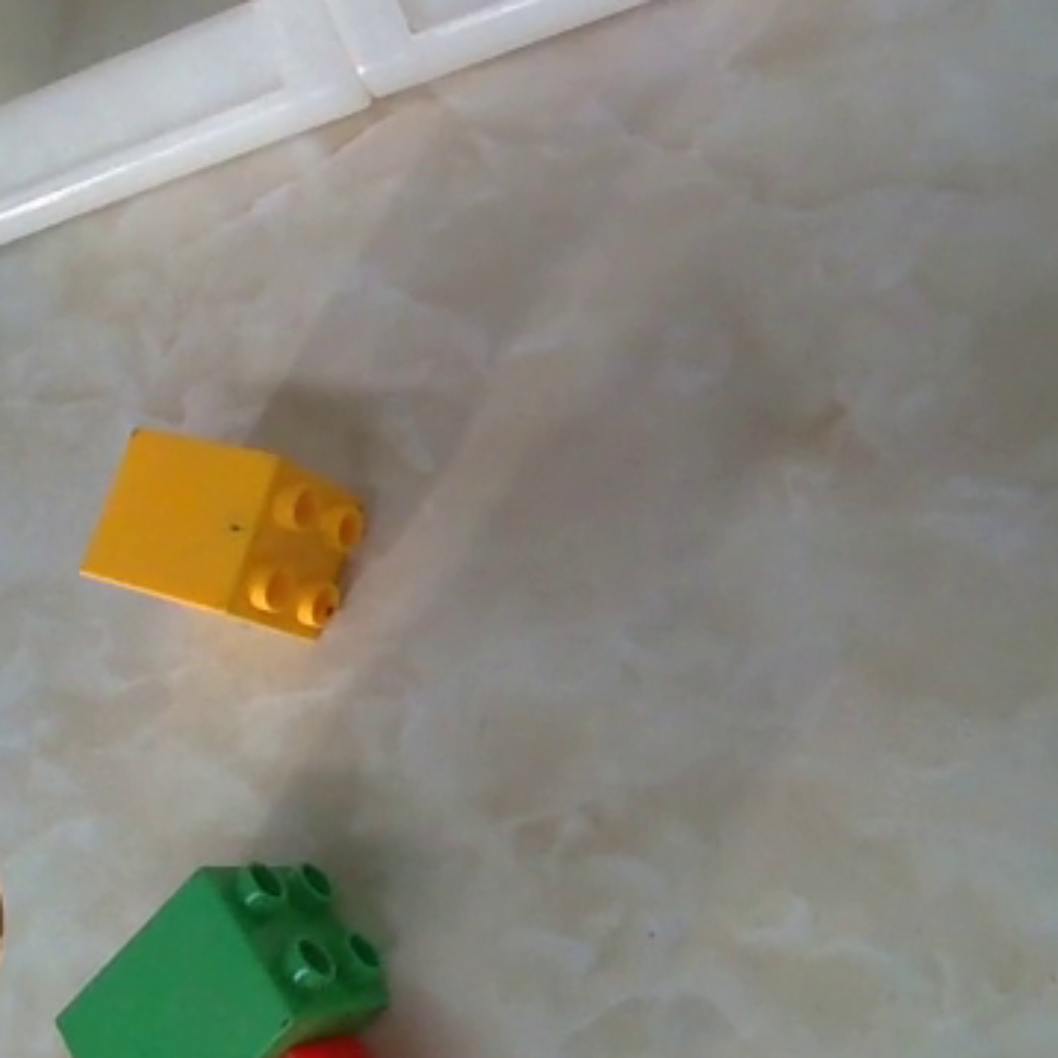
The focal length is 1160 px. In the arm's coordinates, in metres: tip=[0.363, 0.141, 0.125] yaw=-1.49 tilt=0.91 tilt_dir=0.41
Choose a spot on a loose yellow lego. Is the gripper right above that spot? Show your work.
Loose yellow lego: at (225, 531)
Going straight down, the gripper lands at: (823, 896)
Error right in the picture ≈ -0.100 m
Error up in the picture ≈ 0.065 m
Picture right, in the arm's axes = (cos(yaw), sin(yaw)) = (cos(-1.49), sin(-1.49)) = (0.081, -0.997)
Picture up, in the arm's axes = (-sin(yaw), cos(yaw)) = (0.997, 0.081)
Move = error right * picture right + error up * picture up = -0.100 * (0.081, -0.997) + 0.065 * (0.997, 0.081) = (0.057, 0.105) m
Goal = tip + move = (0.363, 0.141) + (0.057, 0.105) = (0.420, 0.246) m
Length of the move = sqrt(0.057^2 + 0.105^2) = 0.119 m
Lined up (within 0.02 m)? 0.119 >= 0.02, so no
